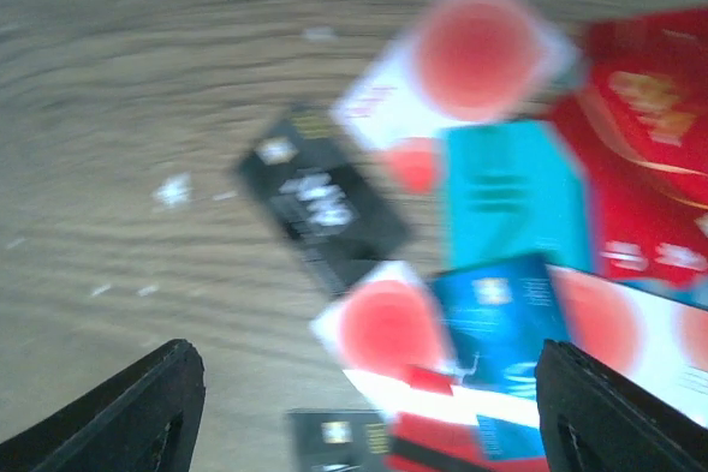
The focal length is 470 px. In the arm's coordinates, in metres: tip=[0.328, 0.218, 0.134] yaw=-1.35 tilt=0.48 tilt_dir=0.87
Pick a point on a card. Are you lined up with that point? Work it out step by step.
Card: at (344, 229)
Where the gripper would land: (448, 263)
Error right in the picture ≈ -0.049 m
Error up in the picture ≈ 0.012 m
Picture right, in the arm's axes = (cos(yaw), sin(yaw)) = (cos(-1.35), sin(-1.35)) = (0.219, -0.976)
Picture up, in the arm's axes = (-sin(yaw), cos(yaw)) = (0.976, 0.219)
Move = error right × picture right + error up × picture up = -0.049 × (0.219, -0.976) + 0.012 × (0.976, 0.219) = (0.001, 0.050) m
Goal = tip + move = (0.328, 0.218) + (0.001, 0.050) = (0.329, 0.268) m
Length of the move = √(0.001² + 0.050²) = 0.050 m
Lined up (within 0.02 m)? 0.050 ≥ 0.02, so no
